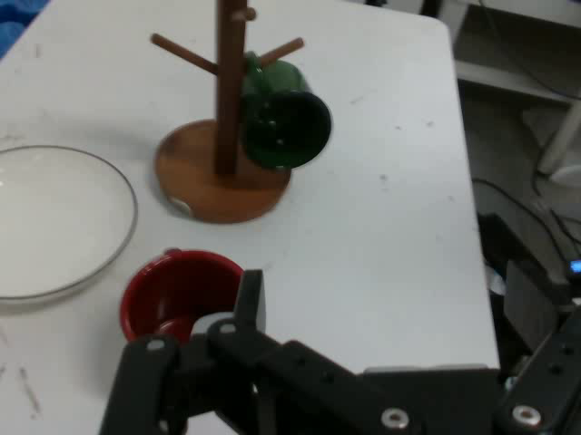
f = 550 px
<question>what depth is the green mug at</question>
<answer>It's 0.528m away.</answer>
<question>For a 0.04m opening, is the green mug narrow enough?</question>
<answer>no</answer>
